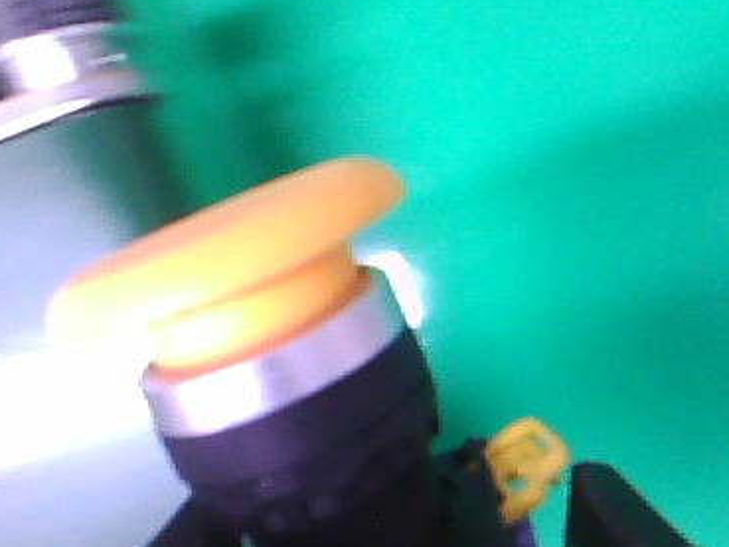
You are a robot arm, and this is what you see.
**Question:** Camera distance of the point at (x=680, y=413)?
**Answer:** 22.1 centimetres

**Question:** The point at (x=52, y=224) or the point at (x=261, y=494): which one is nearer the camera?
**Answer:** The point at (x=261, y=494)

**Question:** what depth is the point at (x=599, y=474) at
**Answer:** 10.4 centimetres

